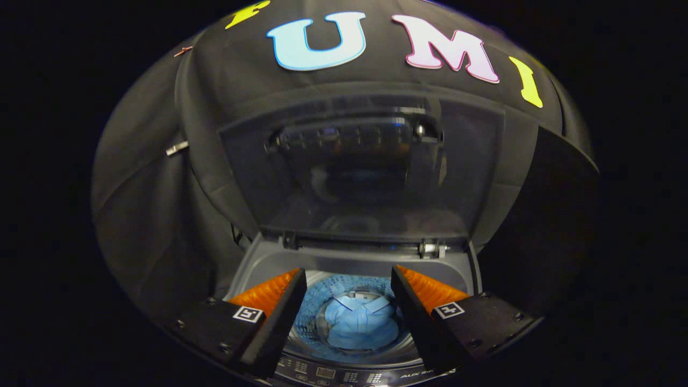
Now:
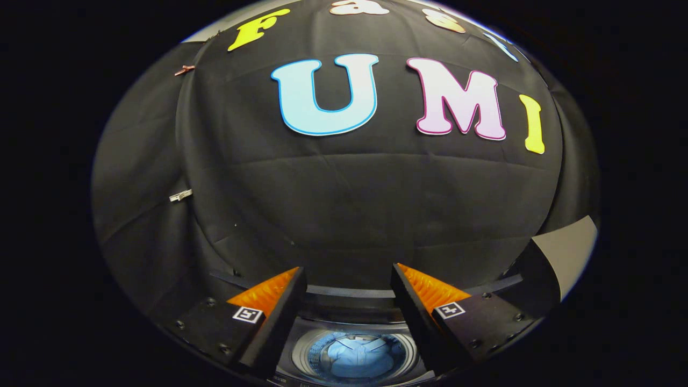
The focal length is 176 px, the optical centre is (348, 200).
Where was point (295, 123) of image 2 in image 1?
[289, 63]
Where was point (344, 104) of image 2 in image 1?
[334, 45]
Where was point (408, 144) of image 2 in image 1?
[399, 74]
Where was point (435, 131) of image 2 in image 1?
[425, 65]
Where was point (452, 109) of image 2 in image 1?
[440, 51]
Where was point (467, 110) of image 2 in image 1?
[456, 54]
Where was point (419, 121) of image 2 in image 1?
[408, 57]
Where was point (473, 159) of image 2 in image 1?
[467, 94]
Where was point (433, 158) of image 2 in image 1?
[426, 88]
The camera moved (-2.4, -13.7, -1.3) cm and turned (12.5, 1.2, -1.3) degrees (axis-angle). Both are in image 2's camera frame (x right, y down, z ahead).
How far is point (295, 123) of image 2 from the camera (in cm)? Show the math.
Same point in image 1: (289, 63)
Lens distortion: too large to triangulate
Estimated depth: about 44.6 cm
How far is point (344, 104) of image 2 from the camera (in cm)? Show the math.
Same point in image 1: (334, 45)
Lens distortion: too large to triangulate
Estimated depth: about 41.8 cm
